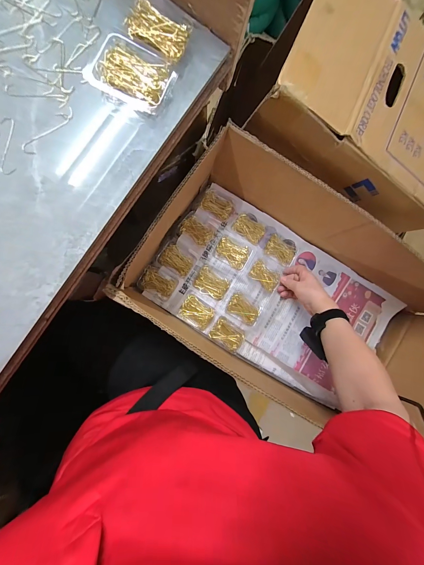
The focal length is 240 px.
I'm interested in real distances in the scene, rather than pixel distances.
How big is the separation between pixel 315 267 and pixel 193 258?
30.3cm

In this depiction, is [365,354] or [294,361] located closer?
[365,354]

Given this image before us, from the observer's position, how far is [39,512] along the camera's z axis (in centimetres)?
20.9

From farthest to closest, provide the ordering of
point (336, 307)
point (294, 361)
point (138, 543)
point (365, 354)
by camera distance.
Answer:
point (294, 361)
point (336, 307)
point (365, 354)
point (138, 543)

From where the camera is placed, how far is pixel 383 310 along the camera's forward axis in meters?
0.613

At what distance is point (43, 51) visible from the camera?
0.284 meters

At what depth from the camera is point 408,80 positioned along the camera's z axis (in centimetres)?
47.4

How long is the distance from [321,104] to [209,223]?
297mm

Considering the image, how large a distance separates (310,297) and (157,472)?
1.296ft

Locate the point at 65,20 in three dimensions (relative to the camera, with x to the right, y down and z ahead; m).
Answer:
(-0.173, -0.309, 0.289)

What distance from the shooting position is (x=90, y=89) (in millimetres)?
289

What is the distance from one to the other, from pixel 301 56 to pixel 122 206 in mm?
398

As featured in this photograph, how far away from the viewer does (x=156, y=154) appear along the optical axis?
303 millimetres

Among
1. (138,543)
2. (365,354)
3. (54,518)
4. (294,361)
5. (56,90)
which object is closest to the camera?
(138,543)

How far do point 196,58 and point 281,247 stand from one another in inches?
14.89

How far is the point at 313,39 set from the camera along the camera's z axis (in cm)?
41.3

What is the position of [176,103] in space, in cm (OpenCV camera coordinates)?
(-4.5, -22.4, 30.7)

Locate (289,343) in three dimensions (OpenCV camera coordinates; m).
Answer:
(0.183, 0.145, 0.578)

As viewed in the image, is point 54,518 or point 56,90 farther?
point 56,90

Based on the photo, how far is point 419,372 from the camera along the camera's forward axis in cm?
57.5

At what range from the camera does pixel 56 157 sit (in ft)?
0.930

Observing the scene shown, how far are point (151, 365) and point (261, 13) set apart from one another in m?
1.347

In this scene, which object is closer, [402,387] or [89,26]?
[89,26]
